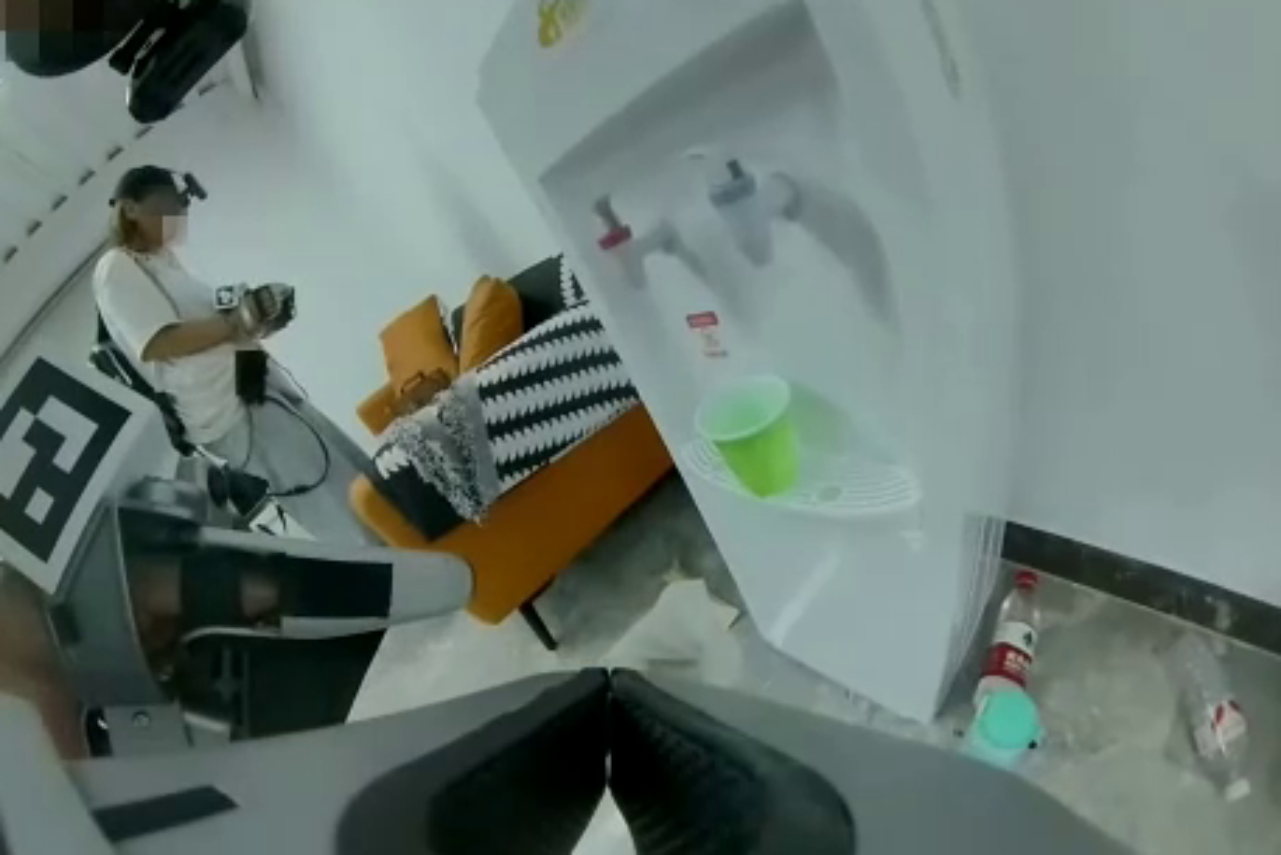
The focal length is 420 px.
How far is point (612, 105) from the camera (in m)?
0.206
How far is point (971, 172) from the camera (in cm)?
13.2
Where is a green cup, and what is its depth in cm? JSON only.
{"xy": [752, 449], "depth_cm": 28.9}
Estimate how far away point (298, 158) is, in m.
1.871
